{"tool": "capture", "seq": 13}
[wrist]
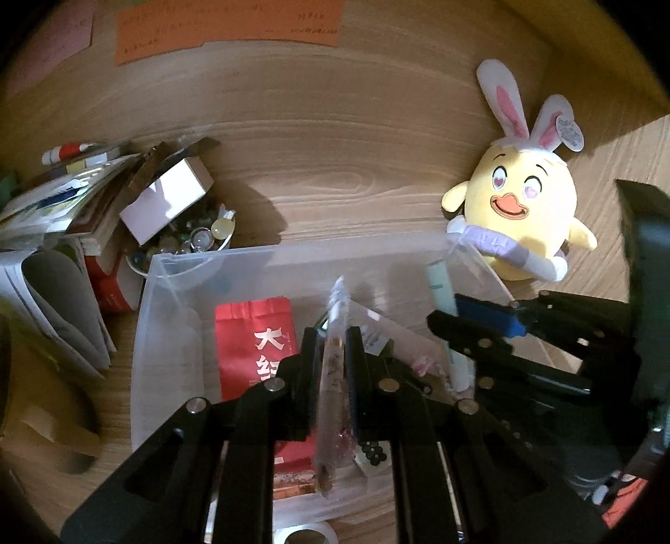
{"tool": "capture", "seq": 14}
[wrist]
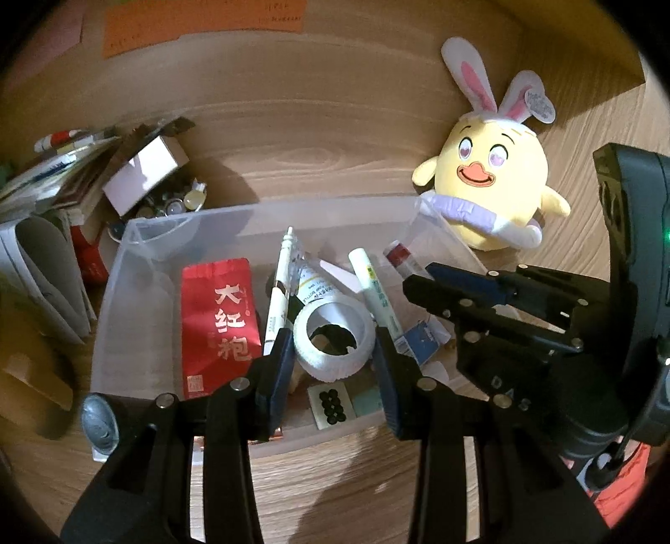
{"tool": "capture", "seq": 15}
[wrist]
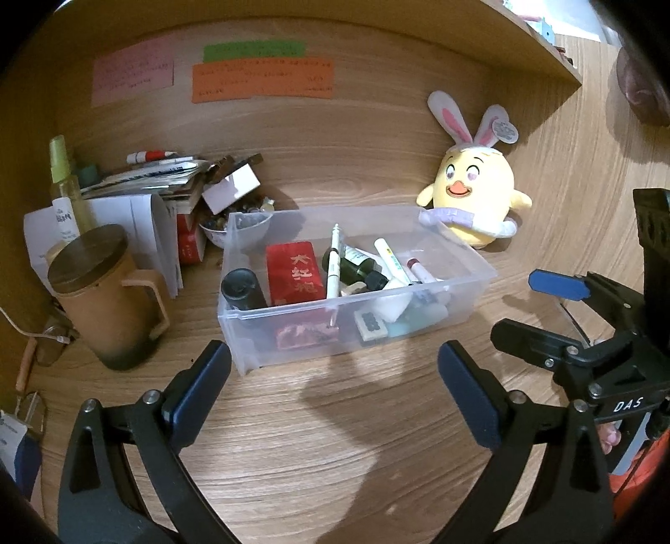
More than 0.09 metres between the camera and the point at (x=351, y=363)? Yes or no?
yes
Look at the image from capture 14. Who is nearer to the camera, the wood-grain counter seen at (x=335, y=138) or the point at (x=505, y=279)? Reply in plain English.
Between the point at (x=505, y=279) and the wood-grain counter seen at (x=335, y=138), the nearer to the camera turns out to be the point at (x=505, y=279).
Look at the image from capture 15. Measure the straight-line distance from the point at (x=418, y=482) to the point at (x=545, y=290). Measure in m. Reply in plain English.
A string stretched from the point at (x=418, y=482) to the point at (x=545, y=290) would measure 0.186 metres.
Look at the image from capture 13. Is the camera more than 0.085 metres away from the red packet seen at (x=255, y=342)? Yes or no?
yes
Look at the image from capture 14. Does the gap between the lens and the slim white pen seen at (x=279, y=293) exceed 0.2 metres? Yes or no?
no
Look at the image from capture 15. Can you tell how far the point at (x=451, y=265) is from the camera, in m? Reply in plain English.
The estimated depth of the point at (x=451, y=265) from the camera is 0.295 metres.
